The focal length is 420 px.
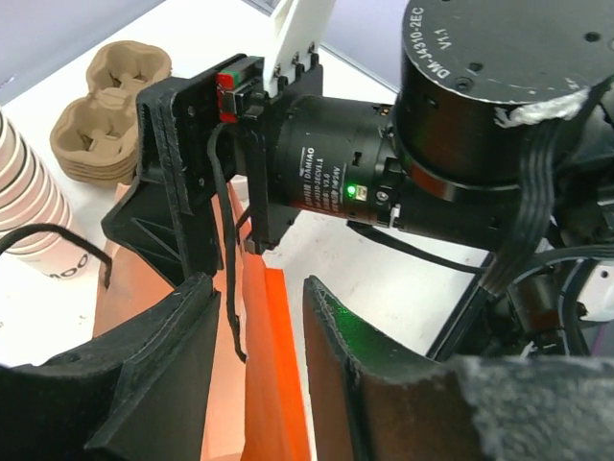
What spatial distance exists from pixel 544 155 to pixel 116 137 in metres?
0.541

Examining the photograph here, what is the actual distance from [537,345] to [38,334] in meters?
0.558

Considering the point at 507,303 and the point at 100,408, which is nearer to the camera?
the point at 100,408

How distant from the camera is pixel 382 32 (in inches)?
28.27

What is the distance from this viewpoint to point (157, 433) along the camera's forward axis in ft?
0.258

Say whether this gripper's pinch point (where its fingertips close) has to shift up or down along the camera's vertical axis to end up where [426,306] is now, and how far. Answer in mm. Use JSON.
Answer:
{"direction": "down", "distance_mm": 81}

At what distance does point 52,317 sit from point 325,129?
1.491 feet

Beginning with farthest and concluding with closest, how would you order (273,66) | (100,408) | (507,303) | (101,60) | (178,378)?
(101,60)
(507,303)
(273,66)
(178,378)
(100,408)

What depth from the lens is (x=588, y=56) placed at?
11.1 centimetres

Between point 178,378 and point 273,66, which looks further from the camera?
point 273,66

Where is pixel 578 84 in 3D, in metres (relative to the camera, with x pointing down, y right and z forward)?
(-0.036, 0.067, 0.109)

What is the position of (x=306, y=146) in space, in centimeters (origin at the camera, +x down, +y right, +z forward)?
(-3.7, -0.1, 18.4)

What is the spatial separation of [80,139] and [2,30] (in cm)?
21.9

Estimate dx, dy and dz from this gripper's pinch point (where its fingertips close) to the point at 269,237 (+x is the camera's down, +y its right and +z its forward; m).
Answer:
(-0.015, -0.001, 0.059)

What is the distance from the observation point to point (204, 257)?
0.640ft

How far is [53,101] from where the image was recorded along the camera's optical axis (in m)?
0.612

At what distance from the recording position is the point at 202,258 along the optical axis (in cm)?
19.3

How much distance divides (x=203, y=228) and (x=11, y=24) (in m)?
0.607

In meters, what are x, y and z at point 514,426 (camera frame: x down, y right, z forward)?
(0.014, 0.015, 0.031)

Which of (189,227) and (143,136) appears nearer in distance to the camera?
(143,136)

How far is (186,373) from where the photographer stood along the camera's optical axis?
0.102m

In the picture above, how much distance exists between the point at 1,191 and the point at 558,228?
1.246 ft

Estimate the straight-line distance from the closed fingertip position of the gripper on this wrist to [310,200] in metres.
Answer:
0.061

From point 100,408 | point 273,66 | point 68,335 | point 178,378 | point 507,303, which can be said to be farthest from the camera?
point 507,303

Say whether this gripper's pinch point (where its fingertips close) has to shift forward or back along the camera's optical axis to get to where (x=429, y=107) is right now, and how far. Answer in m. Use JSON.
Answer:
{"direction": "back", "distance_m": 0.024}

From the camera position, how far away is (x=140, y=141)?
15.8 centimetres

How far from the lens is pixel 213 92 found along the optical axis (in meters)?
0.163
